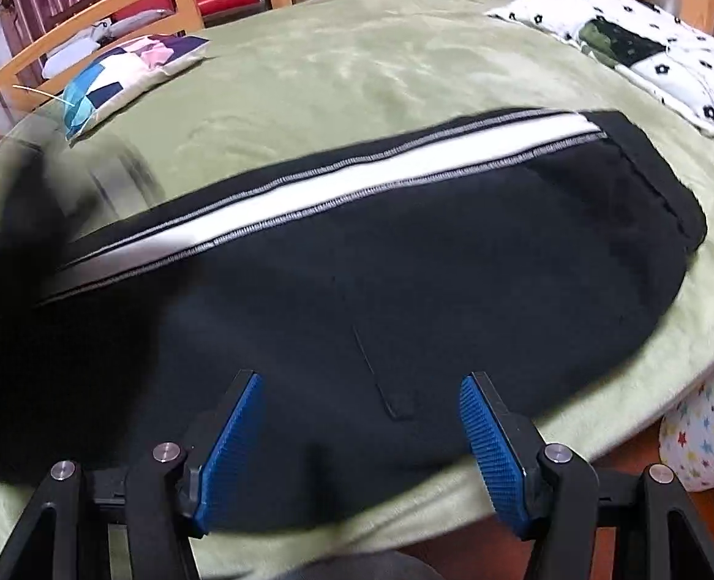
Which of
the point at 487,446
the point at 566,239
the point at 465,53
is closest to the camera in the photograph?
the point at 487,446

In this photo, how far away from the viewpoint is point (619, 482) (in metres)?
0.064

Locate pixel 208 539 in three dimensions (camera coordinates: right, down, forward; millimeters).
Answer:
(-86, 144, 171)

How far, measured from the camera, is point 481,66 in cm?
48.5

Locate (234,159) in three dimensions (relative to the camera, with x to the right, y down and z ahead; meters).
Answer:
(-0.138, -0.145, 0.390)

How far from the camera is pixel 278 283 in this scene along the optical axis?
24.9 centimetres

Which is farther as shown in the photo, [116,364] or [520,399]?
[116,364]

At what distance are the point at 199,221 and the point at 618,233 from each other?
0.324 m

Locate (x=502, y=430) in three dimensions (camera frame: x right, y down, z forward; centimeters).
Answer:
(3.5, 3.4, 8.3)

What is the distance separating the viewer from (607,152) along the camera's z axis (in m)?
0.238

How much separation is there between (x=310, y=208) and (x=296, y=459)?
6.97 inches

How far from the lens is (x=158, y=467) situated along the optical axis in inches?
2.63

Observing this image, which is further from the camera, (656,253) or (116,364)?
(116,364)

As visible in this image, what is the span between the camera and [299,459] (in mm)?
186

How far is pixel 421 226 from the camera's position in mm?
252

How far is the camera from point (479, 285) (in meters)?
0.223

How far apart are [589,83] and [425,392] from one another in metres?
0.557

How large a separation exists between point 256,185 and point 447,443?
245 millimetres

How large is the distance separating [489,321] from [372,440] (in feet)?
0.310

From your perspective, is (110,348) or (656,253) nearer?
(656,253)

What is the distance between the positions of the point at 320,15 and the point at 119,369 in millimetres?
942

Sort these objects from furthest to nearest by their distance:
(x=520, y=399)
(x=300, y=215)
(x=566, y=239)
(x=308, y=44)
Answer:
(x=308, y=44) → (x=300, y=215) → (x=566, y=239) → (x=520, y=399)

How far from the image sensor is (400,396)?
19.7 centimetres
